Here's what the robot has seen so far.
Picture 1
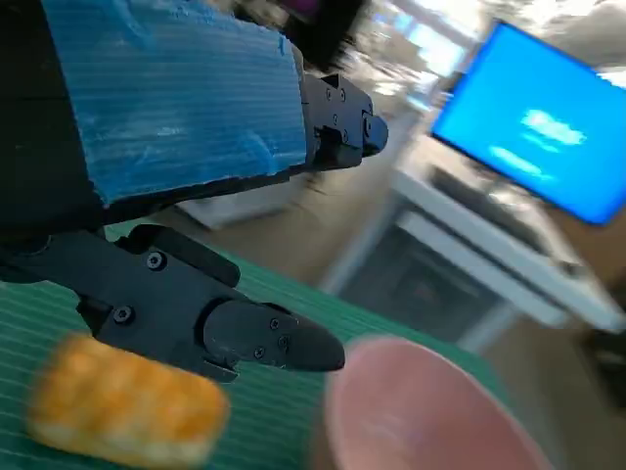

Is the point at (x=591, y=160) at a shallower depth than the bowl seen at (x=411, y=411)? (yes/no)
no
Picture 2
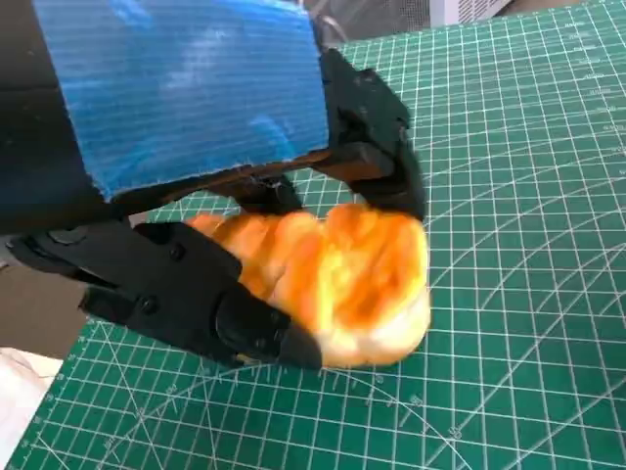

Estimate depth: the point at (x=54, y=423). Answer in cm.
The point at (x=54, y=423) lies at roughly 17.0 cm from the camera.
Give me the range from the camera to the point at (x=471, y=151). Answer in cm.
The camera is separated from the point at (x=471, y=151) by 19.6 cm.
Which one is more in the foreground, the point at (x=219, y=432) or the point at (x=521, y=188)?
Looking at the point at (x=219, y=432) and the point at (x=521, y=188), the camera sits closer to the point at (x=219, y=432).
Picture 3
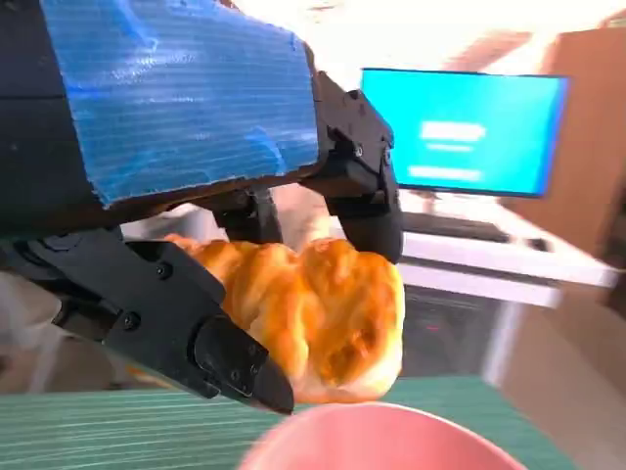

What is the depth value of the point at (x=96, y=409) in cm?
From the viewpoint of this photo, the point at (x=96, y=409) is 37.4 cm away.
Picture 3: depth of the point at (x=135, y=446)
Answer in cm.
The point at (x=135, y=446) has a depth from the camera of 33.9 cm.
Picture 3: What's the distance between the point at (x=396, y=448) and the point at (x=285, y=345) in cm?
The distance from the point at (x=396, y=448) to the point at (x=285, y=345) is 22.5 cm.
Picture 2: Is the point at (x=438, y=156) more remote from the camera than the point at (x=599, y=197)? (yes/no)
yes
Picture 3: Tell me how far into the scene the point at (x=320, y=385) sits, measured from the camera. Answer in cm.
The point at (x=320, y=385) lies at roughly 13.1 cm from the camera.
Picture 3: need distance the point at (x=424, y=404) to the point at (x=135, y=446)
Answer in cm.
The point at (x=424, y=404) and the point at (x=135, y=446) sit about 30.7 cm from each other.
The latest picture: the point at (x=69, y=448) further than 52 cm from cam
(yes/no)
no
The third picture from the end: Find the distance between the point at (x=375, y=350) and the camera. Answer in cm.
The distance between the lens and the point at (x=375, y=350) is 30.5 cm.
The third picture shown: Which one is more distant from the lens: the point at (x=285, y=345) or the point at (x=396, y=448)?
Between the point at (x=285, y=345) and the point at (x=396, y=448), the more distant from the lens is the point at (x=396, y=448).
